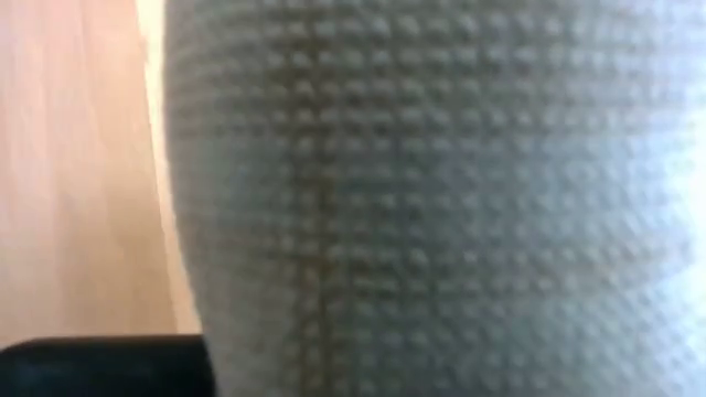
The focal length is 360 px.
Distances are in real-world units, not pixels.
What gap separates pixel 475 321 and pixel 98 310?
20.7cm

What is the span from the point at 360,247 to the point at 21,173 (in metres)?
0.212

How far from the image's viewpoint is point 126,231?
0.203 meters

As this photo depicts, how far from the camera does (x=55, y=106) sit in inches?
7.64

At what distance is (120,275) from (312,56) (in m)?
0.201

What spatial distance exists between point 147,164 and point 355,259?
0.209m

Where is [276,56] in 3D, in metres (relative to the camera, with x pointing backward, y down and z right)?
(-0.051, -0.021, -0.011)

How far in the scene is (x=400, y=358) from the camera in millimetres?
53

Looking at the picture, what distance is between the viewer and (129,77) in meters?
0.221

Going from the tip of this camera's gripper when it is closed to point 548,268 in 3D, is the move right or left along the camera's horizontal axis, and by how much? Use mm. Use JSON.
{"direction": "right", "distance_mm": 18}

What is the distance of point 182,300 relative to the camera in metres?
0.214

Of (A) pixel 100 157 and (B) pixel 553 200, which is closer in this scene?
(B) pixel 553 200

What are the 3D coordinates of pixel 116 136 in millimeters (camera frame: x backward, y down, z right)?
(-210, -38, -139)

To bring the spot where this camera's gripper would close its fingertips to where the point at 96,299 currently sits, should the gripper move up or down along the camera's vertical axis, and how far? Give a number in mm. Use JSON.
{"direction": "down", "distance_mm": 34}

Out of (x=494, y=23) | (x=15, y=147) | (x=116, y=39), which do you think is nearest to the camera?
(x=494, y=23)

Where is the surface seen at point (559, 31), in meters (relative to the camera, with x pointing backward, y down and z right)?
(-0.049, -0.023, 0.029)

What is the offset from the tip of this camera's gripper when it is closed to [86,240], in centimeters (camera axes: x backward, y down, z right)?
(-8.1, 0.3, -15.4)

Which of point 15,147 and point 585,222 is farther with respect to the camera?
point 15,147

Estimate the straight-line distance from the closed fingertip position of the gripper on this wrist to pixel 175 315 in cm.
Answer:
16.1

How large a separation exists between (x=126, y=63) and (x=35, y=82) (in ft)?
0.156

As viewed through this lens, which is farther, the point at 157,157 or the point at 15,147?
the point at 157,157

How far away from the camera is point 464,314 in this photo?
0.053 meters

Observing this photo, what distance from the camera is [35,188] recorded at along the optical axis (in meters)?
0.182

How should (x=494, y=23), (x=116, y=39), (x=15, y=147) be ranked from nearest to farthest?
(x=494, y=23), (x=15, y=147), (x=116, y=39)

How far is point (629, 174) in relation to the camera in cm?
5.3

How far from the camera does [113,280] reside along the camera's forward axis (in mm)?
194

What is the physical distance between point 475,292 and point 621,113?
0.034m
